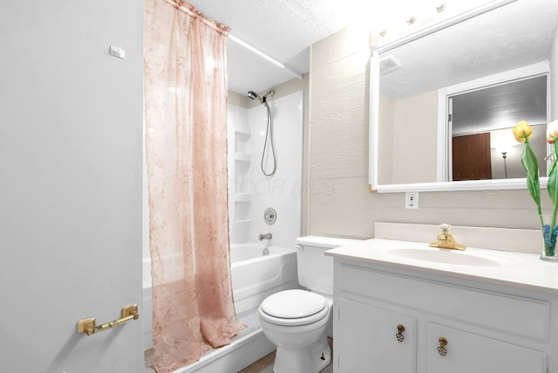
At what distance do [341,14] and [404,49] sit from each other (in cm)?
49

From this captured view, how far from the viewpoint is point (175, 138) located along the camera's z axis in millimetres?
1552

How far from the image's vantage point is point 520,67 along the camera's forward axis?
4.17 ft

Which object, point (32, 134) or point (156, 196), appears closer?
point (32, 134)

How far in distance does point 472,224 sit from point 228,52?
2.16 meters

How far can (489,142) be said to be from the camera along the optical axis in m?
1.34

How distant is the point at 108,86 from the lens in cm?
84

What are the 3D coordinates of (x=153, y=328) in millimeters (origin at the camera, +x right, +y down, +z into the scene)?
(-699, 789, 1447)

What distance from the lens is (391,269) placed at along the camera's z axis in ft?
3.58

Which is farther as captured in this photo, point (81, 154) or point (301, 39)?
point (301, 39)

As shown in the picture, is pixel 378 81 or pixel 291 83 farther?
pixel 291 83

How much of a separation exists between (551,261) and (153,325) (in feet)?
6.21

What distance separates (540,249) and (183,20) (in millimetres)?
2270

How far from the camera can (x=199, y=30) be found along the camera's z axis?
5.60 feet

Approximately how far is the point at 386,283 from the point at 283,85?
2336 millimetres

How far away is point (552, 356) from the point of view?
2.55 ft

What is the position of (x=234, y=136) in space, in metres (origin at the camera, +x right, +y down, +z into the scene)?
(-0.53, -0.59, 3.08)

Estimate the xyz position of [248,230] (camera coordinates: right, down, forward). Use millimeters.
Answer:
(-368, 533, 3191)

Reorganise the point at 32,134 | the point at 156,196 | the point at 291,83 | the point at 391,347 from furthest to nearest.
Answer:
1. the point at 291,83
2. the point at 156,196
3. the point at 391,347
4. the point at 32,134

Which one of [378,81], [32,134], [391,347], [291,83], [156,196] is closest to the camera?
[32,134]

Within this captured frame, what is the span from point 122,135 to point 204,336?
1336 millimetres

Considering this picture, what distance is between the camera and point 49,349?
0.74 meters

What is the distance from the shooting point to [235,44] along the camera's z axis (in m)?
2.09
